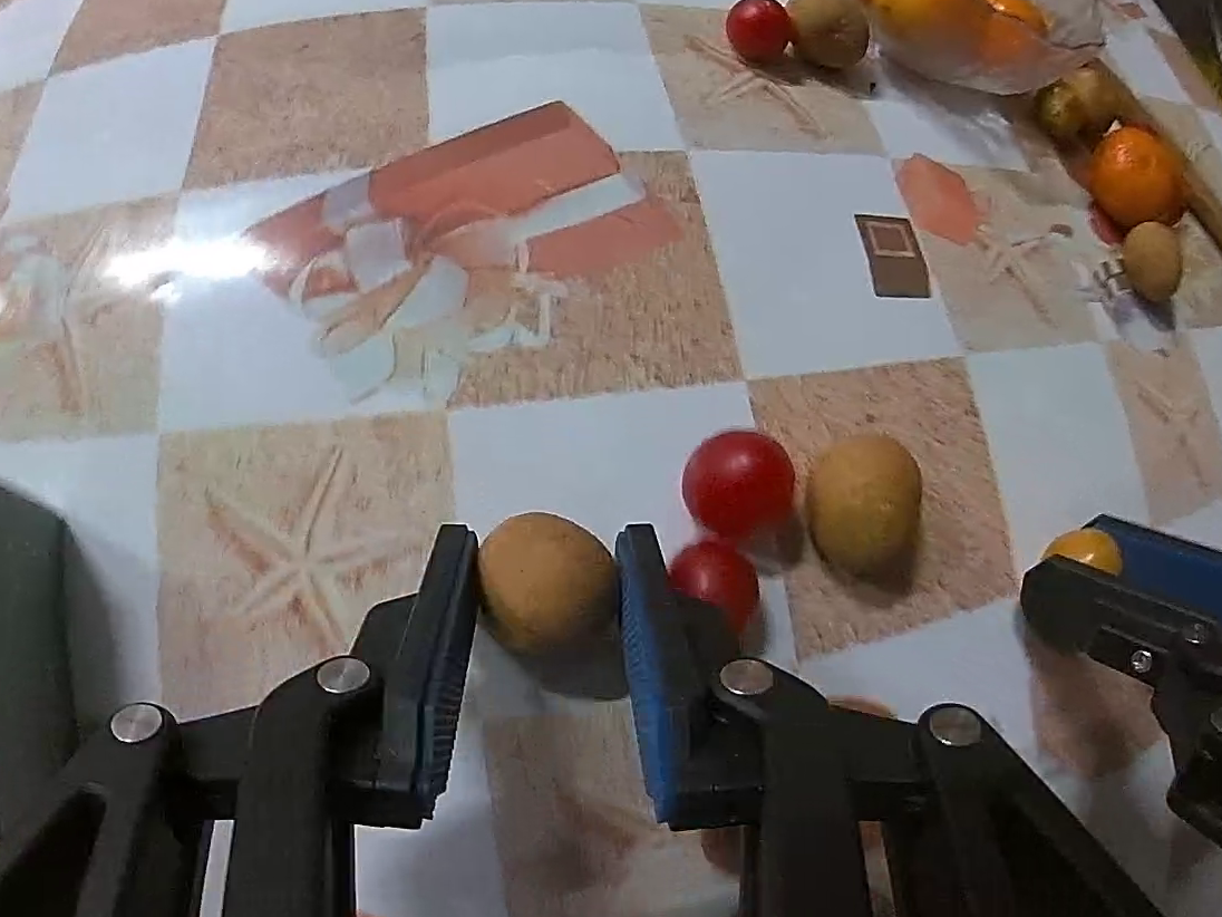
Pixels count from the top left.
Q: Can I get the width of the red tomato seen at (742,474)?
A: approximately 2.2 centimetres
